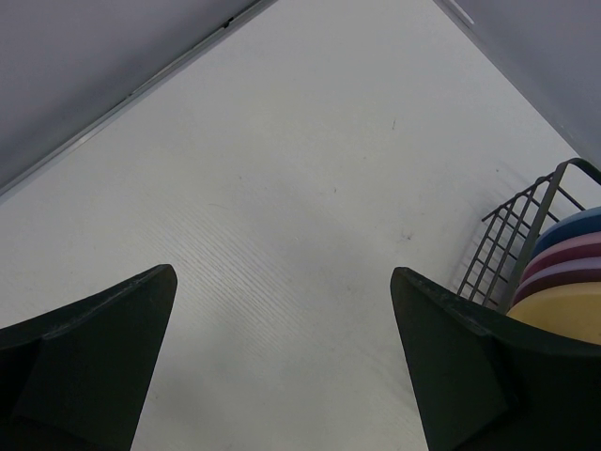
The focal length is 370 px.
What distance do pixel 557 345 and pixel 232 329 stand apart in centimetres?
28.2

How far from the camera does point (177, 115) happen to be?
35.3 cm

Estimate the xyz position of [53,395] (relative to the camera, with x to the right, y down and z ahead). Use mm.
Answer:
(-51, 34, 76)

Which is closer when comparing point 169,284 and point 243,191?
point 169,284

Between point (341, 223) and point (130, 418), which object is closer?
point (130, 418)

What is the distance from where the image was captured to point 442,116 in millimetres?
442

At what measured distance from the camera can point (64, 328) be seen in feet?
0.269

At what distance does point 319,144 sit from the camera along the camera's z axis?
388mm

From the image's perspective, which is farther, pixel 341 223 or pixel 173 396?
pixel 341 223

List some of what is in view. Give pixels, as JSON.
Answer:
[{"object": "rack", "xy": [507, 236]}]

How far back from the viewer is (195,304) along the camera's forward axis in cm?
31.9

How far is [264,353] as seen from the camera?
1.068 ft

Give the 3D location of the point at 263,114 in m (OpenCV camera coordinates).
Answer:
(-0.034, -0.121, 0.378)

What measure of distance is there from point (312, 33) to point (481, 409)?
0.431 m

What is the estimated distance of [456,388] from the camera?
90mm

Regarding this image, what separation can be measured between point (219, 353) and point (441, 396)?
0.813 ft

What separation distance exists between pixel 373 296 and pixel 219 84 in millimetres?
265

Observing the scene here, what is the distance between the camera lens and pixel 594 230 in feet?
0.972
